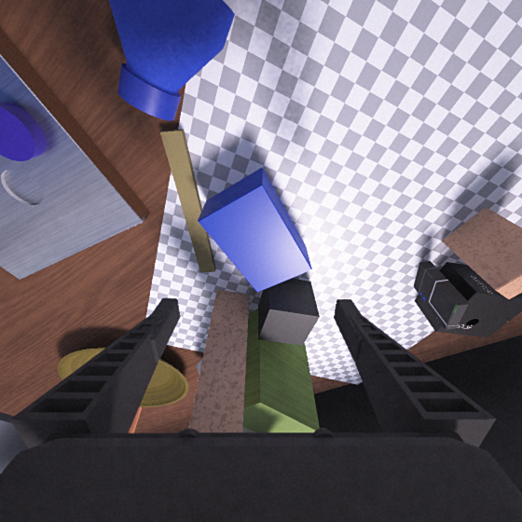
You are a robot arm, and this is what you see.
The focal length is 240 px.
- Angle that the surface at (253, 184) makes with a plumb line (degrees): 1 deg
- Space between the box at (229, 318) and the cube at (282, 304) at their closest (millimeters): 14 mm
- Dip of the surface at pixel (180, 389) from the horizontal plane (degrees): 33 deg
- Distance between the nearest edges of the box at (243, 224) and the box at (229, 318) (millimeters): 41 mm
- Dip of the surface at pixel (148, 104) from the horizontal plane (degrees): 18 deg
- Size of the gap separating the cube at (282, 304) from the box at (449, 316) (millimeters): 111 mm
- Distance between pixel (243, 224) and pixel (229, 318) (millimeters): 108 mm
